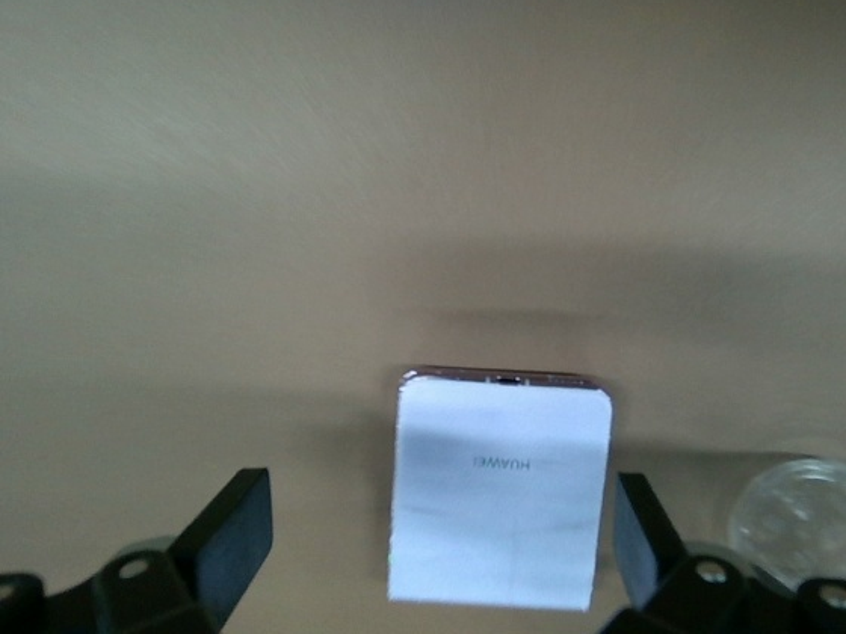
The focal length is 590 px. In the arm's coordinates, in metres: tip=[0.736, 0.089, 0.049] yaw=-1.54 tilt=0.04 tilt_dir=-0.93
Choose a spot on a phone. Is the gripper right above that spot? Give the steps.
Phone: pixel (502, 449)
Where the gripper would land: (451, 436)
Error right in the image ≈ 0.017 m
Error up in the image ≈ -0.006 m
Image right, in the arm's axes = (cos(yaw), sin(yaw)) = (cos(-1.54), sin(-1.54)) = (0.031, -1.000)
Image up, in the arm's axes = (-sin(yaw), cos(yaw)) = (1.000, 0.031)
Move = error right × image right + error up × image up = 0.017 × (0.031, -1.000) + (-0.006) × (1.000, 0.031) = (-0.005, -0.017) m
Goal = tip + move = (0.736, 0.089) + (-0.005, -0.017) = (0.731, 0.072) m
Length of the move = √((-0.005)² + (-0.017)²) = 0.018 m
Lined up (within 0.02 m)? 0.018 < 0.02, so yes
